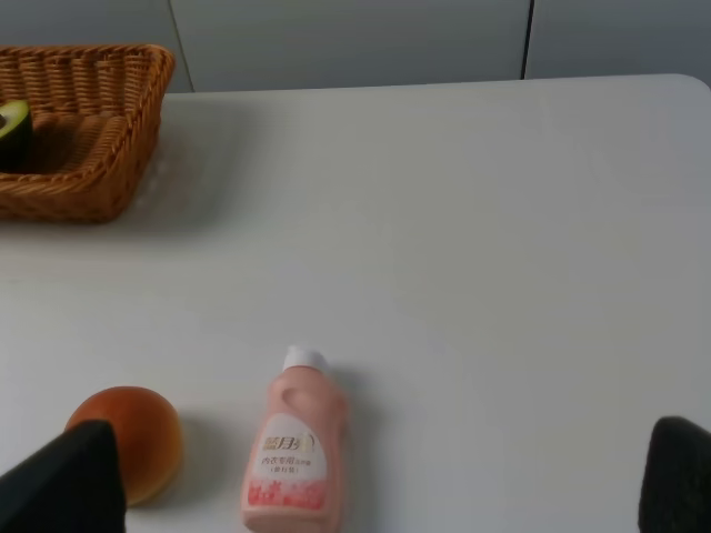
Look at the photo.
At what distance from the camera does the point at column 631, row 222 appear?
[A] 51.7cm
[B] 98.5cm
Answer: [A] 51.7cm
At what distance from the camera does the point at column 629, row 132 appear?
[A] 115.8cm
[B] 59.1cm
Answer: [B] 59.1cm
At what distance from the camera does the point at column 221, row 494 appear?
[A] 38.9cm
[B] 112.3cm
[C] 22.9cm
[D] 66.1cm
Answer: [A] 38.9cm
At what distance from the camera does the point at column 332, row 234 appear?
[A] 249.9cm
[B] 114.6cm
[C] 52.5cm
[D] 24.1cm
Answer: [C] 52.5cm
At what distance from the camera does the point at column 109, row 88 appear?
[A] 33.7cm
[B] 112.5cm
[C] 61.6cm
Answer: [C] 61.6cm
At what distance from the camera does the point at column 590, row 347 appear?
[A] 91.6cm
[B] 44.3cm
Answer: [B] 44.3cm
